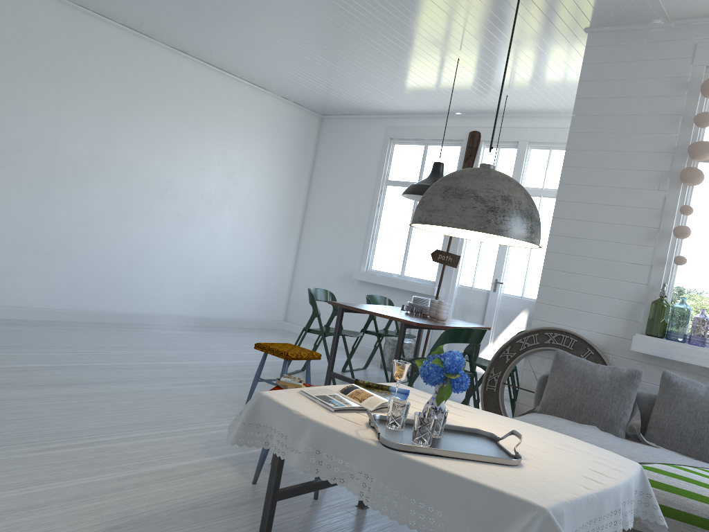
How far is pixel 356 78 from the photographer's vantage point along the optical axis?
7.88 m

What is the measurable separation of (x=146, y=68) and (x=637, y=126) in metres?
5.88

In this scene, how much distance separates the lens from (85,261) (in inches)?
299

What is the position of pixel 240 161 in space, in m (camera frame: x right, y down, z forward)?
(-1.71, -1.73, 9.19)

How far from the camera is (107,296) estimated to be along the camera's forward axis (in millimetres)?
7904

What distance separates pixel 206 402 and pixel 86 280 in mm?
3490

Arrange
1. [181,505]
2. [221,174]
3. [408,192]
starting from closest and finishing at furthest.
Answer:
[181,505] → [408,192] → [221,174]

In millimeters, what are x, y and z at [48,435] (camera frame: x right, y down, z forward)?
(-1856, 958, 3720)

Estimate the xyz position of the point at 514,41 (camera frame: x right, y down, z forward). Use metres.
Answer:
(1.50, -2.21, 5.76)

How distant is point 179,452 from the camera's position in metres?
3.84

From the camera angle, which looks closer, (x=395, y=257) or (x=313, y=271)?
(x=395, y=257)

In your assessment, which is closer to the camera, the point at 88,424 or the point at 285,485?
the point at 285,485

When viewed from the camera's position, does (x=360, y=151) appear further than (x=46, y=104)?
Yes

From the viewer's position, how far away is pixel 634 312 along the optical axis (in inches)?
189

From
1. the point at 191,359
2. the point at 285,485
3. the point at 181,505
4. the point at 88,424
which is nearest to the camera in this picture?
the point at 181,505

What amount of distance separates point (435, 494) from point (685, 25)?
4.39 meters

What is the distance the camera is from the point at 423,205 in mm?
2694

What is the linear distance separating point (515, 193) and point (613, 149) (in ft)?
9.56

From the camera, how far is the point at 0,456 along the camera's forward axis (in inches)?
129

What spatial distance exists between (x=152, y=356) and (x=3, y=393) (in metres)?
2.12

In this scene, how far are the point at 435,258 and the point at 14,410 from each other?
18.5ft

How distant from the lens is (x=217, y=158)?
8856mm

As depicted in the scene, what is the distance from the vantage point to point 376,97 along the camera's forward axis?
8.60m
